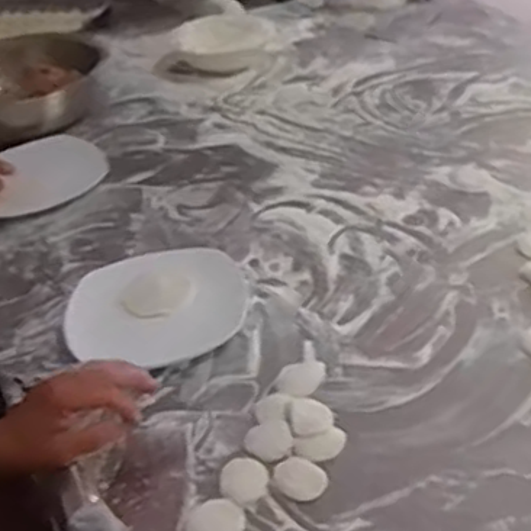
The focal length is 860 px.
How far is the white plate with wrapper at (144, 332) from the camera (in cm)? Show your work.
Edge pixels: (62, 331), (249, 290)
True size ≈ 19.9 cm
Size in pixels = √((249 − 62)² + (331 − 290)²) = 191 px
Depth = focal length × true size ÷ size in pixels = 860 × 19.9 ÷ 191 = 89.6 cm
